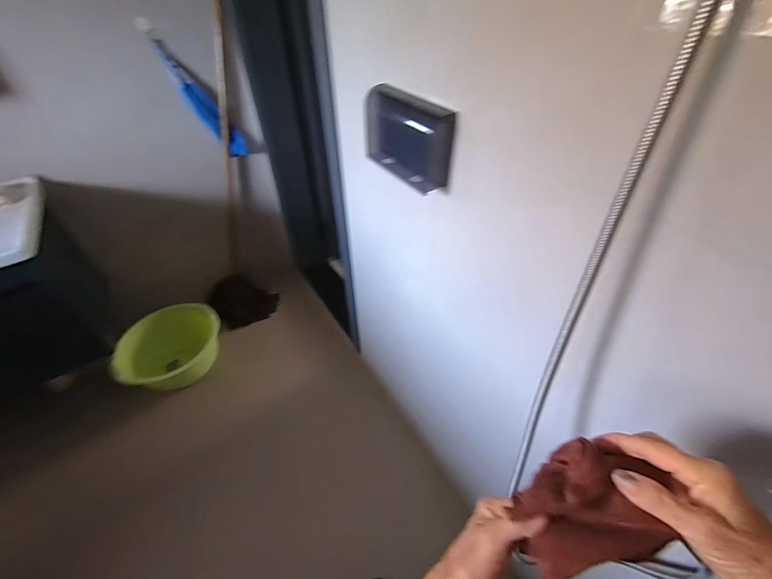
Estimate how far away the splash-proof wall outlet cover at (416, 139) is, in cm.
59.0
